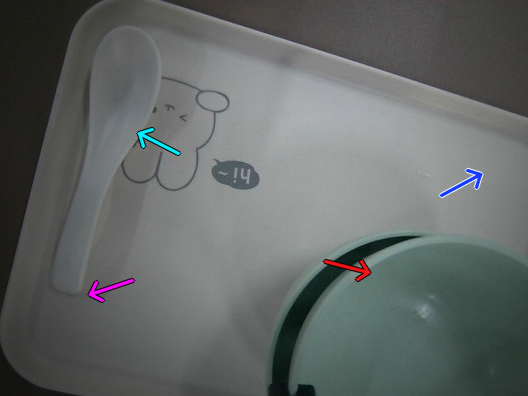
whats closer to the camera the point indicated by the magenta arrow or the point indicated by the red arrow the point indicated by the red arrow
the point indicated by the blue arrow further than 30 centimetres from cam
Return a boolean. false
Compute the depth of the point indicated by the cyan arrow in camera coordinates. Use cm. approx. 20.8 centimetres
